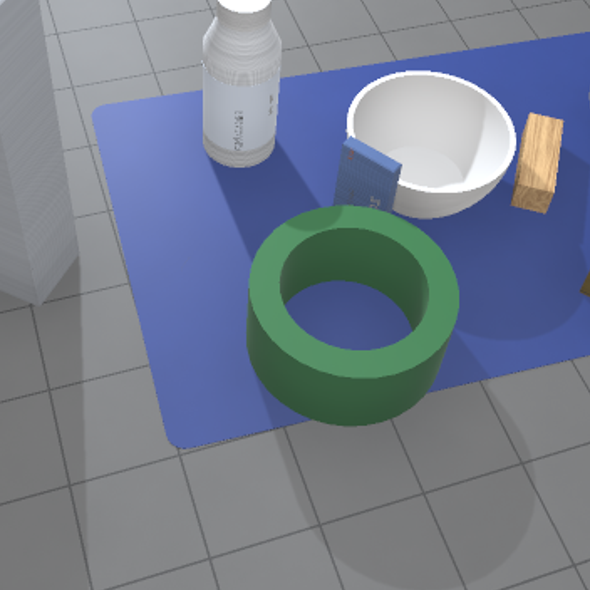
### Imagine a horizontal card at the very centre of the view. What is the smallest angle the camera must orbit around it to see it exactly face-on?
~35°

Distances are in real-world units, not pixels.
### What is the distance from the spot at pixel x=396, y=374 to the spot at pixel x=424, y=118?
~20.8 cm

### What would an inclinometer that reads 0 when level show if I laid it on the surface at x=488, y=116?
~79°

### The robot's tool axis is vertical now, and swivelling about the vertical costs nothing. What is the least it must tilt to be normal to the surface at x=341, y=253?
~90°

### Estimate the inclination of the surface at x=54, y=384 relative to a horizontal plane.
~0°

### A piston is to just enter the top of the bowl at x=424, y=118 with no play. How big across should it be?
~9.2 cm

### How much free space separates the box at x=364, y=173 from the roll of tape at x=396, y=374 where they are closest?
~1.3 cm

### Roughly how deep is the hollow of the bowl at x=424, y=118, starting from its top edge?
~4.4 cm

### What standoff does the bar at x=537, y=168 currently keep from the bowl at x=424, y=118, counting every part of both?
~1.4 cm

